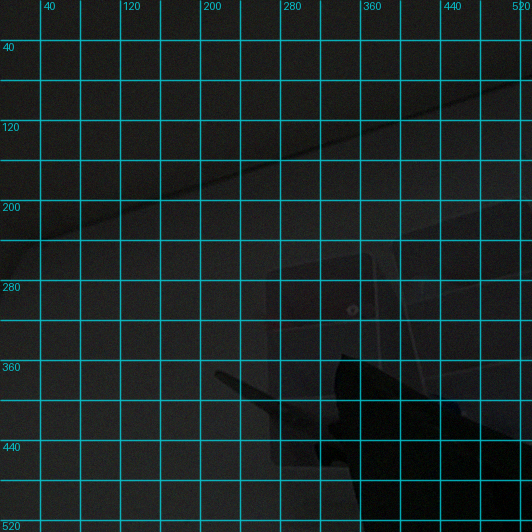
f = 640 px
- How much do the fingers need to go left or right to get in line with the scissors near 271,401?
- 7.9 centimeters right
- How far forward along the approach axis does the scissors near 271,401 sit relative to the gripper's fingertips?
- about 16.9 centimeters
